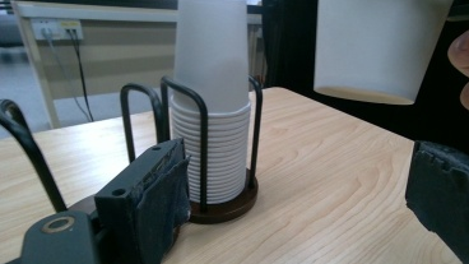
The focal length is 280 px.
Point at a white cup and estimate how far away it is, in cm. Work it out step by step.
Pixel: (377, 32)
Edges: (317, 44), (432, 51)
Size in the image = √((432 − 317)² + (51 − 44)²) = 115 px
True size ≈ 5.6 cm
Depth = focal length × true size / size in the image = 280 × 5.6 / 115 = 13.6 cm
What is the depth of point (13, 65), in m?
2.620
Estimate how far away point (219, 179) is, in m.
0.268
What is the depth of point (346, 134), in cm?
49.4
